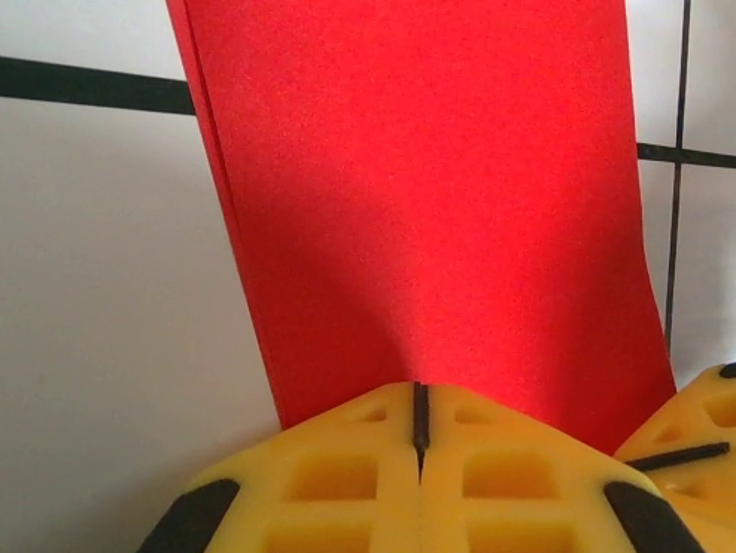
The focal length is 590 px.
In this image, is the red paper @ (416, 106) less than 9 centimeters from the tips of the fingers? Write 1 for yes and 0 for no. -> 1
